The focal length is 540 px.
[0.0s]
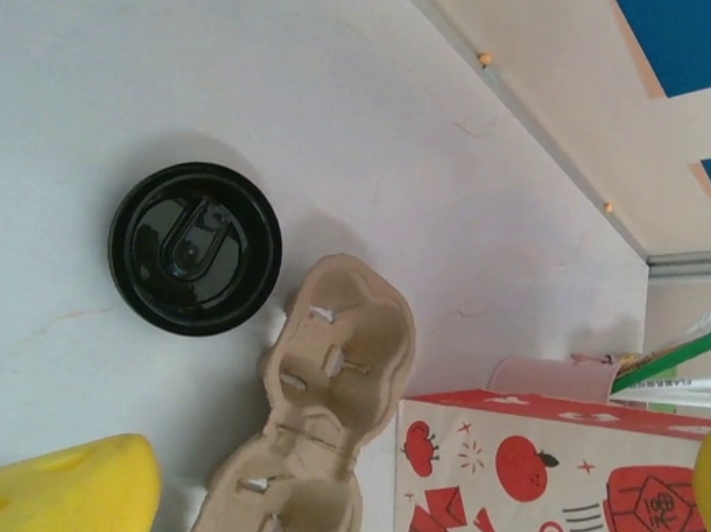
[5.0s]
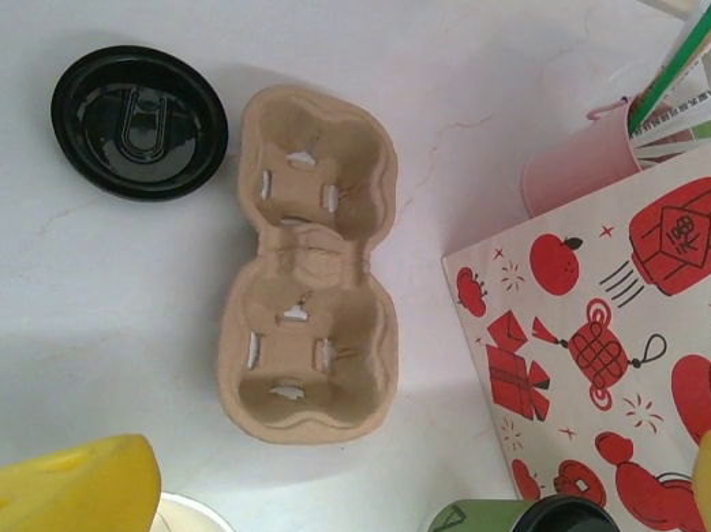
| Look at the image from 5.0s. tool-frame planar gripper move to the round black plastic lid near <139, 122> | Left: 6.5 inches, then up: 0.4 inches. |
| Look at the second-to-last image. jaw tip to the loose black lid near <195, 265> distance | 9.1 inches. |
